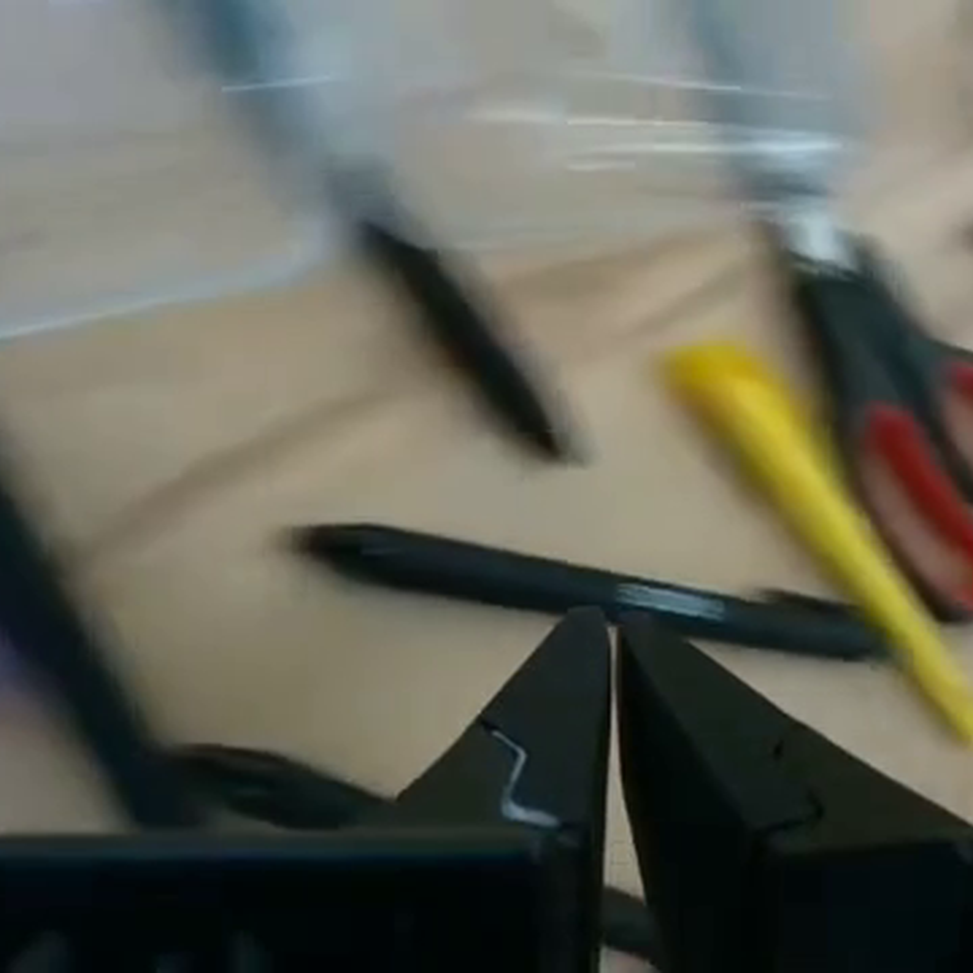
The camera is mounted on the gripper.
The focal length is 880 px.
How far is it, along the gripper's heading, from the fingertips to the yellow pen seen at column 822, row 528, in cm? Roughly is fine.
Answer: 12 centimeters
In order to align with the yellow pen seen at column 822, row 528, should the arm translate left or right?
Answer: right
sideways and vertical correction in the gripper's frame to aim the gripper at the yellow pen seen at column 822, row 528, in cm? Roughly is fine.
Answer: 7 centimeters to the right; 3 centimeters down
